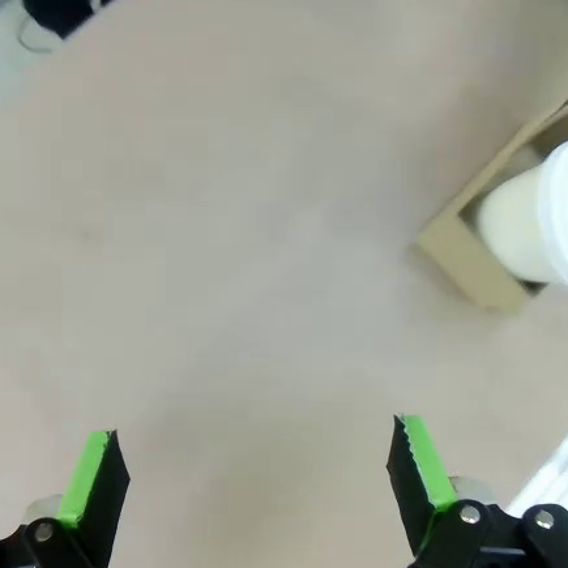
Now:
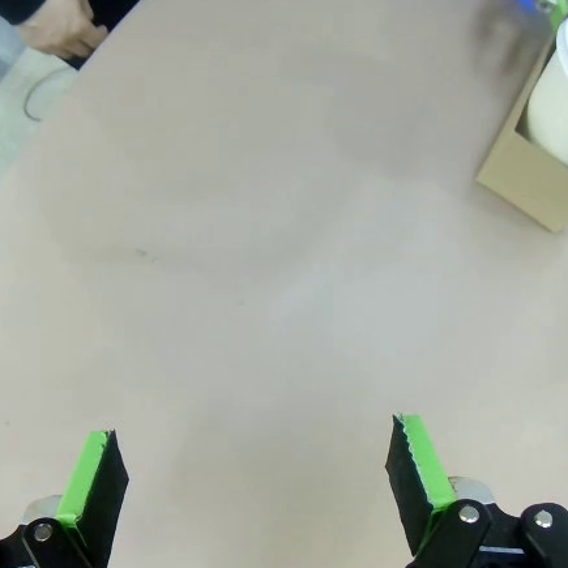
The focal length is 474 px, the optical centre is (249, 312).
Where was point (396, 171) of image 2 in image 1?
[344, 218]
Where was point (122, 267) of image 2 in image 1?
[65, 249]
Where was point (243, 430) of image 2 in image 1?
[145, 426]
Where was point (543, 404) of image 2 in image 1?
hidden
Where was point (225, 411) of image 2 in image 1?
[132, 406]
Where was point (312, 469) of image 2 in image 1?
[200, 475]
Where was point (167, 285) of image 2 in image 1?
[103, 277]
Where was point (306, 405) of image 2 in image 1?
[206, 417]
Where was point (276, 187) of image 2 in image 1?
[225, 207]
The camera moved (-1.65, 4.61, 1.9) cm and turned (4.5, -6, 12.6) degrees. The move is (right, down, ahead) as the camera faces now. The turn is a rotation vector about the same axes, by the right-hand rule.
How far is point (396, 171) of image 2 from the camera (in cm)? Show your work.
Match in image 1: (344, 218)
Lens distortion: too large to triangulate
Depth ≈ 36.2 cm
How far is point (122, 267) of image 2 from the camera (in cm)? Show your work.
Match in image 1: (65, 249)
Lens distortion: too large to triangulate
Depth ≈ 38.3 cm
